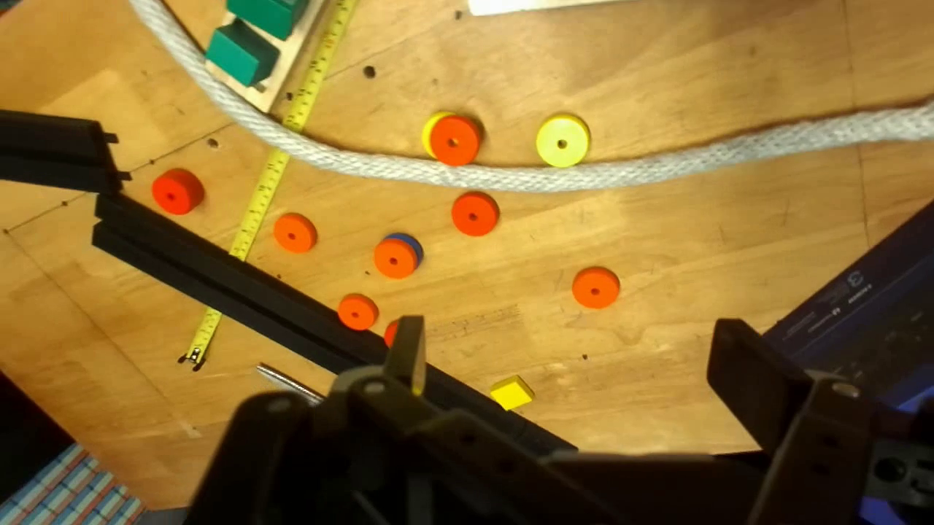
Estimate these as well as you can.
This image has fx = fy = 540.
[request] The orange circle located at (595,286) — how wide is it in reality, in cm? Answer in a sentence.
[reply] The orange circle located at (595,286) measures 3.8 cm across.
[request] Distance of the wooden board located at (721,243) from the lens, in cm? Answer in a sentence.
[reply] From the lens, the wooden board located at (721,243) is about 40.4 cm away.
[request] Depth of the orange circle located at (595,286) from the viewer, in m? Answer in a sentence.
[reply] The estimated depth of the orange circle located at (595,286) from the camera is 0.437 m.
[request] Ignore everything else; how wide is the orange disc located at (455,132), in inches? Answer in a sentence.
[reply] The true width of the orange disc located at (455,132) is 1.4 in.
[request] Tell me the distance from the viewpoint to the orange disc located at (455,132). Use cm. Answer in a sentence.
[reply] Measured from the camera, the orange disc located at (455,132) is 37.9 cm away.
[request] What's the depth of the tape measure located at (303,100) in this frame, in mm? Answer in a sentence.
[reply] The distance from the camera to the tape measure located at (303,100) is 410 mm.
